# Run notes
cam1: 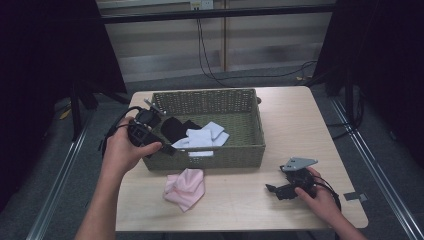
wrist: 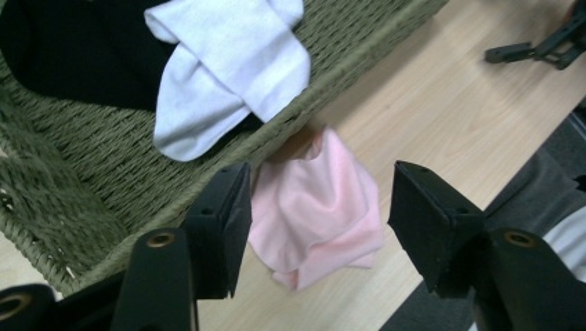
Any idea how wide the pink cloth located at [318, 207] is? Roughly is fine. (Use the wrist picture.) 13 cm.
